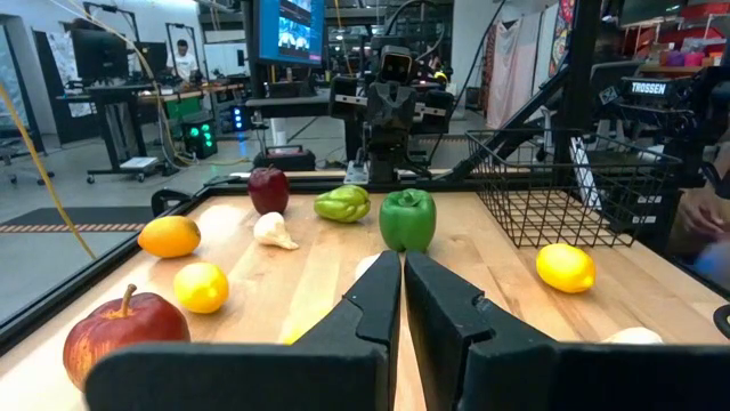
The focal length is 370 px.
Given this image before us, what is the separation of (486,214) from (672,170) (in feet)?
1.45

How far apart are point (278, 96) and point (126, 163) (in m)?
3.90

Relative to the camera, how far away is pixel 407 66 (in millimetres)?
572

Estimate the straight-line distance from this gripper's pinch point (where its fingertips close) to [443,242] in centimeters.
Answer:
44.6

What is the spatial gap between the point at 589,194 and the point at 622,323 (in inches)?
13.55

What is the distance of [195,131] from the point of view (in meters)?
4.92

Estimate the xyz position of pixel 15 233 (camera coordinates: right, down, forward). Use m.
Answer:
(-2.868, 0.195, 2.976)

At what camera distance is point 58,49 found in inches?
175.29

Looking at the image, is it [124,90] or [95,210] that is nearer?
[95,210]

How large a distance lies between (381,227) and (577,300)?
247 millimetres

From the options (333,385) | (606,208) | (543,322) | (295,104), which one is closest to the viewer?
(333,385)

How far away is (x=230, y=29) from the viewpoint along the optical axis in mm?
5303

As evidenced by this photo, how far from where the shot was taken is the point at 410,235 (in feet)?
1.59

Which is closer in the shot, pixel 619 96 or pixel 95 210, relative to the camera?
pixel 619 96

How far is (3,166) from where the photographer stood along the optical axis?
188.57 inches

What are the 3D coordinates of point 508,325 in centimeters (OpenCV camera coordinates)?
(2.4, 2.0, 6.3)

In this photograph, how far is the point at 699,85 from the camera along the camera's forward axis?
27.64 inches

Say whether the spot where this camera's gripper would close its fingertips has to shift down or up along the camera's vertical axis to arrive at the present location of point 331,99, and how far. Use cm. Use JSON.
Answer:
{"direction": "up", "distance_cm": 18.8}

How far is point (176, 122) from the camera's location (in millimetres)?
4862

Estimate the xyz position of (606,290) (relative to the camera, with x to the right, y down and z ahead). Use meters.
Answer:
(0.271, 0.092, 0.416)

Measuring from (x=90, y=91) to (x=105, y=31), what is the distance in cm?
74.1

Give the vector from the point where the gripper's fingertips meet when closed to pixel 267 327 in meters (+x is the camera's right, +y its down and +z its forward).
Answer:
(-0.113, 0.101, 0.266)

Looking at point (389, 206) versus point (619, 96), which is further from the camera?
point (619, 96)

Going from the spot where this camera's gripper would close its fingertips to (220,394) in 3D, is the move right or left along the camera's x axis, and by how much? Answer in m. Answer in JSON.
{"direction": "left", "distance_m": 0.025}

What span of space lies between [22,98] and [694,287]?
6.11 m

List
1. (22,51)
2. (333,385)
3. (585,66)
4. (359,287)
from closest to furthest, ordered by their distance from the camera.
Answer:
(333,385), (359,287), (585,66), (22,51)

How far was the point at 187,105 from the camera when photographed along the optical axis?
4.94 m
